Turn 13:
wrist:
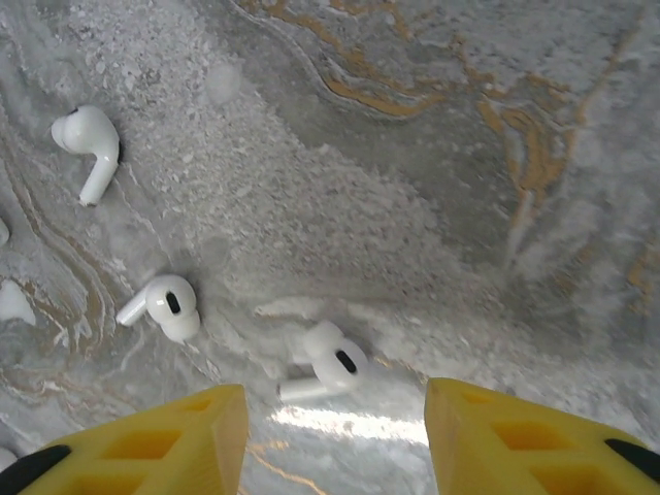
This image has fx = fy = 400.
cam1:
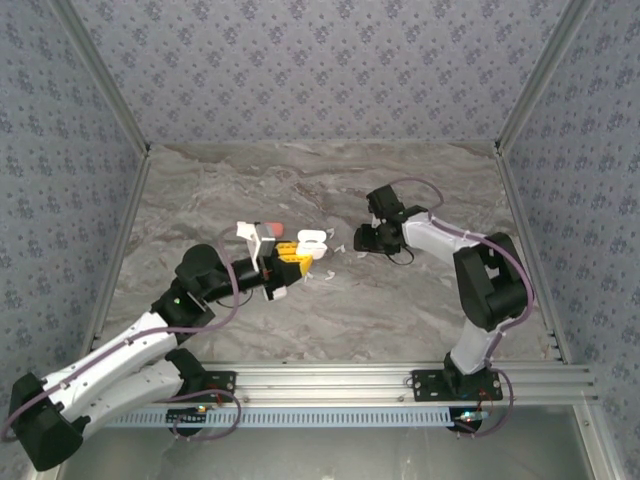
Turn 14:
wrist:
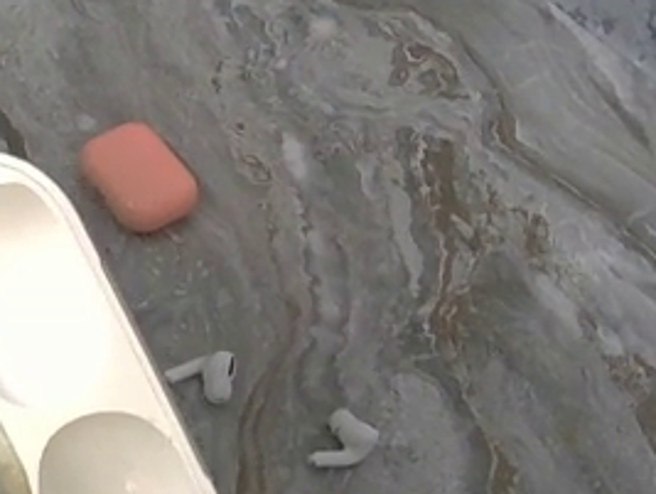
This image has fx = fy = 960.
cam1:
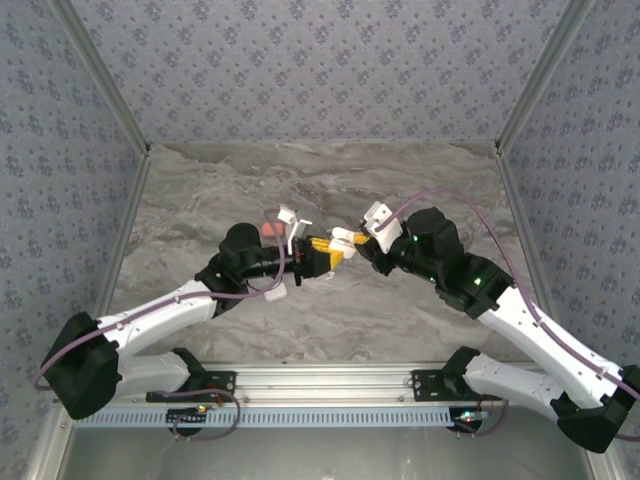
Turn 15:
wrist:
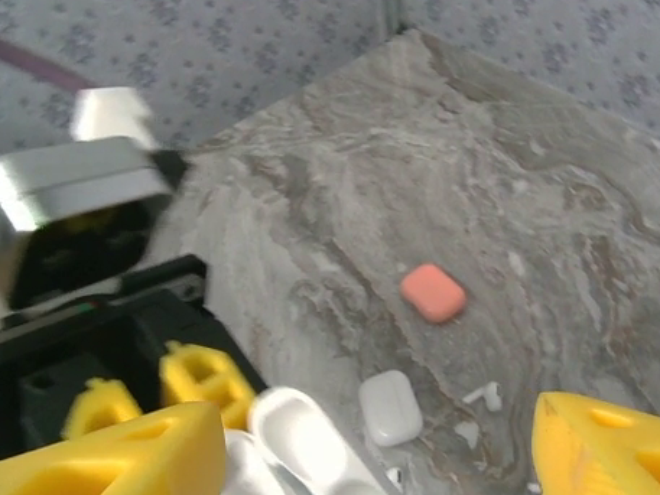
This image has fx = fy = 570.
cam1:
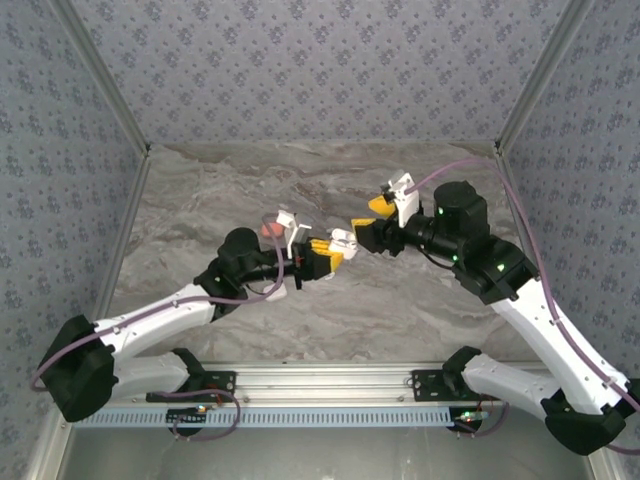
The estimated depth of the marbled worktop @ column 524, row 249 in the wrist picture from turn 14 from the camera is 53.1 cm.
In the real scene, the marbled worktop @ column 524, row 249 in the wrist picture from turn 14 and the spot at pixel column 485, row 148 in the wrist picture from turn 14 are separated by 7.1 cm, point to point.
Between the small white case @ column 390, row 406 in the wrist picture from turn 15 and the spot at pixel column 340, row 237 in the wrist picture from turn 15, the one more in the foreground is the small white case @ column 390, row 406 in the wrist picture from turn 15.
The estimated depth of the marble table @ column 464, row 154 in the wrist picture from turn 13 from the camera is 11.1 cm.
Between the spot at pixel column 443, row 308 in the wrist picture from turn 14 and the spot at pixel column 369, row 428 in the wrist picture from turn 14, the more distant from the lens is the spot at pixel column 443, row 308 in the wrist picture from turn 14.
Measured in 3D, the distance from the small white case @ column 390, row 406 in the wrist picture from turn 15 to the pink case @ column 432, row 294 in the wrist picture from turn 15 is 11.5 cm.
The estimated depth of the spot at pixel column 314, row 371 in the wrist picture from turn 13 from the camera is 12.0 cm.
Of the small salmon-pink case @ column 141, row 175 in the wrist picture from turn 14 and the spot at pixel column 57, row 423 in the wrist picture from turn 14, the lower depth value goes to the spot at pixel column 57, row 423 in the wrist picture from turn 14.
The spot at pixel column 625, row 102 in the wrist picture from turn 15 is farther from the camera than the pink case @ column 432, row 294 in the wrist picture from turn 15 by 13.6 cm.
